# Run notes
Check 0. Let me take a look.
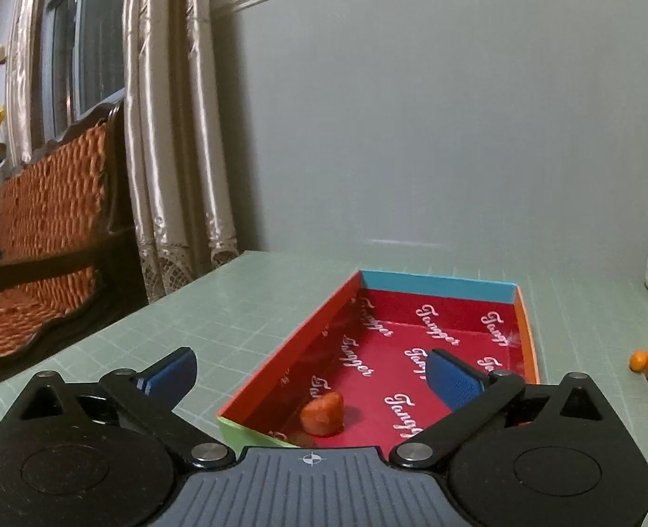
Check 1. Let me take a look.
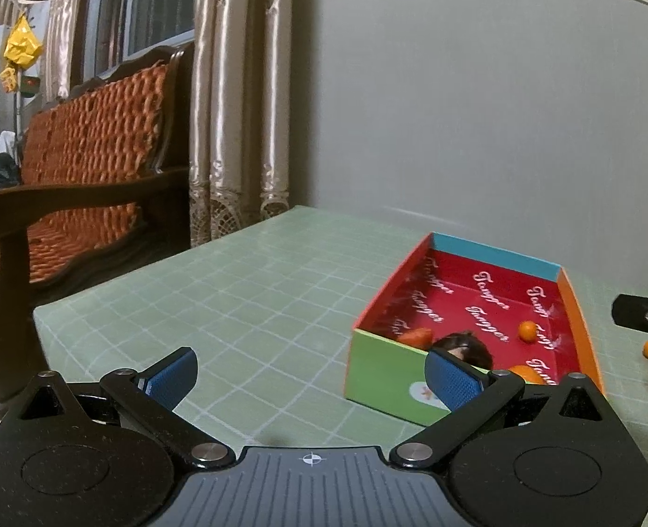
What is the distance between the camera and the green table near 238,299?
approx. 350 mm

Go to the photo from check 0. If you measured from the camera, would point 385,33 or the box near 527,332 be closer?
the box near 527,332

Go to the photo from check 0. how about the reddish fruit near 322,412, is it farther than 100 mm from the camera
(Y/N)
Y

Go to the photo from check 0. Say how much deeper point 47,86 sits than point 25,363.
approx. 778 mm

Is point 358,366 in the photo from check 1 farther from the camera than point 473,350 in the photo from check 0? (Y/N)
N

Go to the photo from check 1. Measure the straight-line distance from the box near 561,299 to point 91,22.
approx. 2222 mm

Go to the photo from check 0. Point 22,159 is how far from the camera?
approx. 1265 mm

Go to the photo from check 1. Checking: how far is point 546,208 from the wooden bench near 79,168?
approx. 1309 mm

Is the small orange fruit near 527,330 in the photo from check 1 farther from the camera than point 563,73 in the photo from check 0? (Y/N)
N

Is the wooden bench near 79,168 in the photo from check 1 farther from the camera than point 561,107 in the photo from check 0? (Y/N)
Y

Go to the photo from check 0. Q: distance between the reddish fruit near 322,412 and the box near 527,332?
approx. 164 mm

